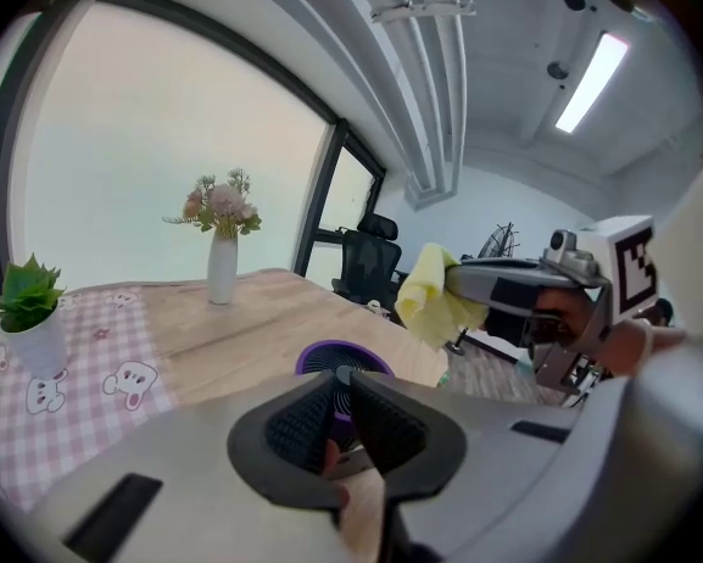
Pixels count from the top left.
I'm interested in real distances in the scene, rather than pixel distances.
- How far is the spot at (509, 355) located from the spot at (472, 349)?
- Approximately 0.67 metres
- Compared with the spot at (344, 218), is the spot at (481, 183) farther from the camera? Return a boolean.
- True
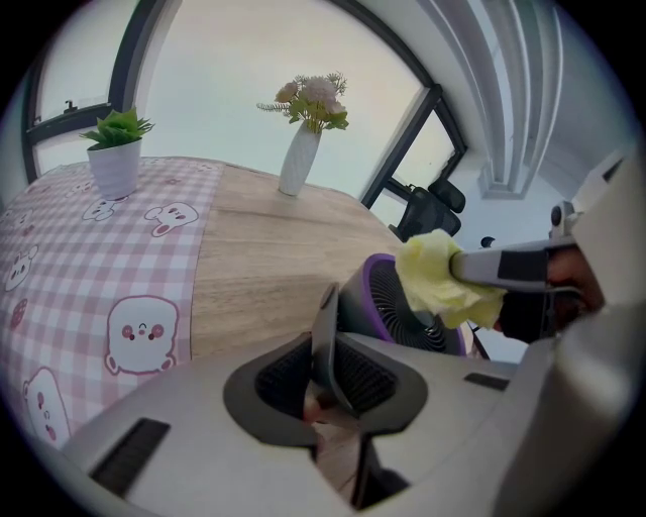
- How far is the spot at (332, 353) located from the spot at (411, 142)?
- Approximately 1.44 metres
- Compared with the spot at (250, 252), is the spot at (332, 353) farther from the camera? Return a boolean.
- False
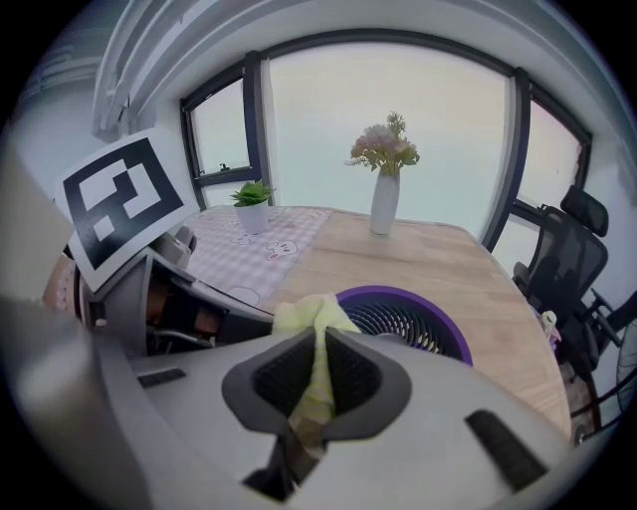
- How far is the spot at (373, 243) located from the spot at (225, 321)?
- Approximately 0.39 metres
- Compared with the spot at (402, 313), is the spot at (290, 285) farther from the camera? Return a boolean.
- True
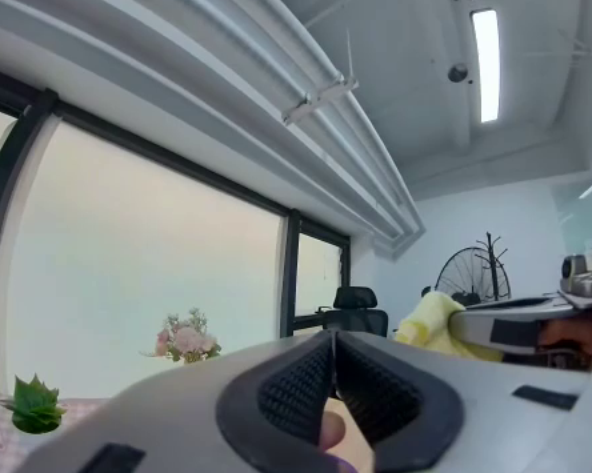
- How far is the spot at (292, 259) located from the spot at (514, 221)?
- Approximately 2.87 metres
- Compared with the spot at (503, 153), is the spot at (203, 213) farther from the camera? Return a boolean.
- False
